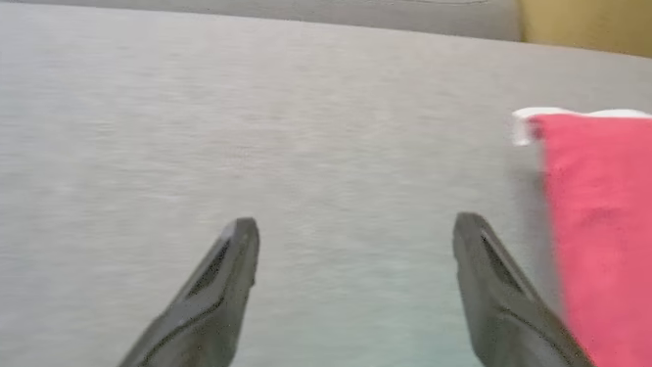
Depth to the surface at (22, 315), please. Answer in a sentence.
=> The surface at (22, 315) has a depth from the camera of 0.151m.
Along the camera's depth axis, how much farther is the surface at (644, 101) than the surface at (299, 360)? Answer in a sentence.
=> The surface at (644, 101) is farther from the camera than the surface at (299, 360) by 0.131m.
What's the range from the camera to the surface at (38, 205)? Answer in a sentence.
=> The distance between the lens and the surface at (38, 205) is 0.183m.
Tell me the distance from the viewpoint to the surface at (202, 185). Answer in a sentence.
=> From the lens, the surface at (202, 185) is about 0.195m away.
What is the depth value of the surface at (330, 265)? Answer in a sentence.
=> Looking through the camera, the surface at (330, 265) is about 0.171m away.
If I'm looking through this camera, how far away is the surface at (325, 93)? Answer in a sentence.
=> From the viewpoint of this photo, the surface at (325, 93) is 0.250m away.
